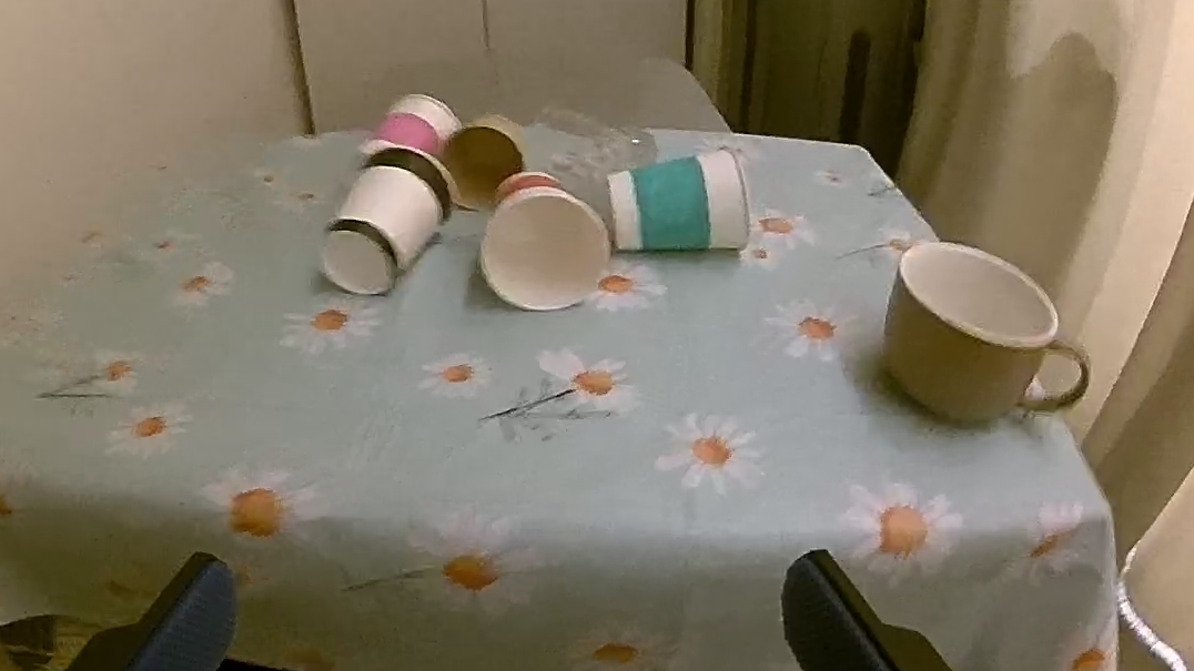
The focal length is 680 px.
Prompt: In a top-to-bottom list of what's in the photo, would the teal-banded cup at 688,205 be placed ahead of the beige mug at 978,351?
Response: Yes

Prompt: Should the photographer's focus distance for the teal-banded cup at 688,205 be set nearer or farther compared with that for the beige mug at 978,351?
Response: Farther

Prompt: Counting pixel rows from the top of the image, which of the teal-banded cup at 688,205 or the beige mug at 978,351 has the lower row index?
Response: The teal-banded cup

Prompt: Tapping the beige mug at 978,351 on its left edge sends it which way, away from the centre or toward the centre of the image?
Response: Away from the centre

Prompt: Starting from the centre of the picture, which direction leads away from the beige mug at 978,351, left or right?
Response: Left

